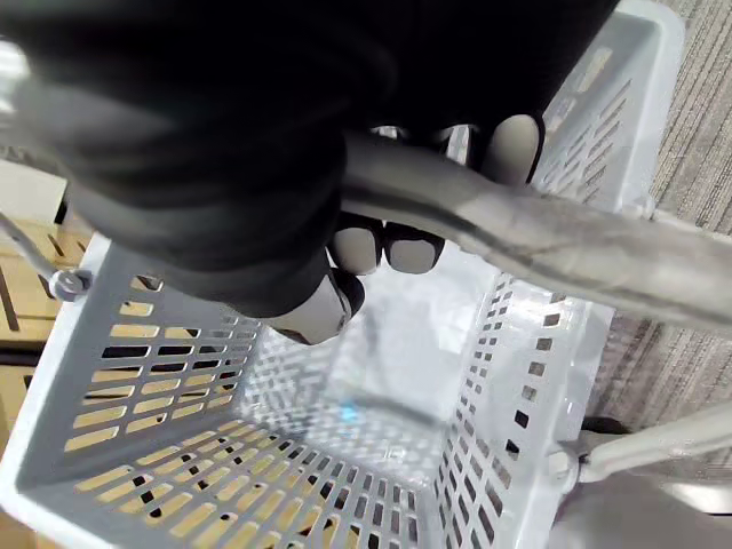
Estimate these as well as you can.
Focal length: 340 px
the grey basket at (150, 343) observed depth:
0.250 m
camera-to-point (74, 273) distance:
0.197 m
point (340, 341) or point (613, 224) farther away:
point (340, 341)
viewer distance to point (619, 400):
0.524 m
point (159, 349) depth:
0.259 m
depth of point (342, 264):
0.112 m
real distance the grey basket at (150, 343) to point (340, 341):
0.181 m
